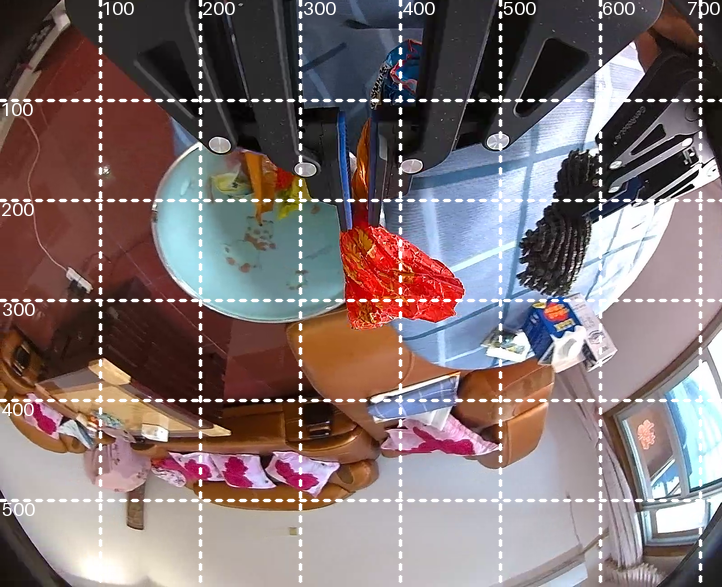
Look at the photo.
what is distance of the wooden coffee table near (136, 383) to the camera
roughly 72.0 centimeters
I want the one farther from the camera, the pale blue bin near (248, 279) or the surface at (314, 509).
the surface at (314, 509)
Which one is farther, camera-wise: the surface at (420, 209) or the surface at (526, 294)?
the surface at (526, 294)
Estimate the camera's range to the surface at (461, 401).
roughly 116.9 centimeters
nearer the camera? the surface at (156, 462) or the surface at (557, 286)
the surface at (557, 286)
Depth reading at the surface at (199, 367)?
roughly 117.6 centimeters
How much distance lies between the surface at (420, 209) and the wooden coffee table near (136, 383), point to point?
roughly 109.2 centimeters
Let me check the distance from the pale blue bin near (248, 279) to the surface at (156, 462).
roughly 282.1 centimeters
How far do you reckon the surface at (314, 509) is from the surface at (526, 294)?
roughly 269.5 centimeters
